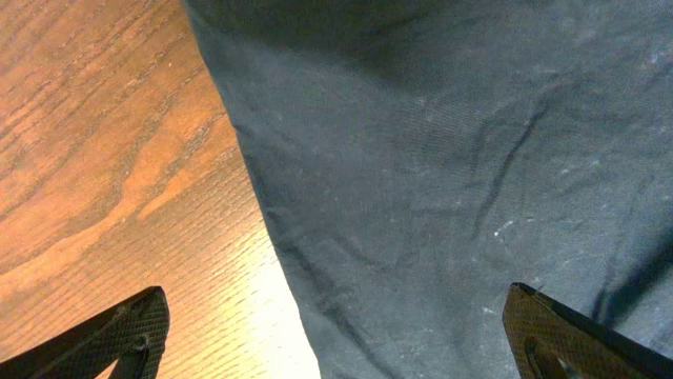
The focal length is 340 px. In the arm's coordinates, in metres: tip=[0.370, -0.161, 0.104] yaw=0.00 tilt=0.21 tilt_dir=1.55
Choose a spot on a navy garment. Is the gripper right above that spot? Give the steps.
Navy garment: pixel (454, 124)
Going straight down, the gripper lands at: (333, 207)
Error right in the image ≈ 0.060 m
Error up in the image ≈ 0.049 m
Image right, in the arm's axes = (cos(yaw), sin(yaw)) = (cos(0.00), sin(0.00)) = (1.000, 0.000)
Image up, in the arm's axes = (-sin(yaw), cos(yaw)) = (0.000, 1.000)
Move = error right × image right + error up × image up = 0.060 × (1.000, 0.000) + 0.049 × (0.000, 1.000) = (0.060, 0.049) m
New position = tip + move = (0.370, -0.161) + (0.060, 0.049) = (0.430, -0.112) m
Distance to move = √(0.060² + 0.049²) = 0.077 m
Lined up (within 0.02 m)? 0.077 ≥ 0.02, so no
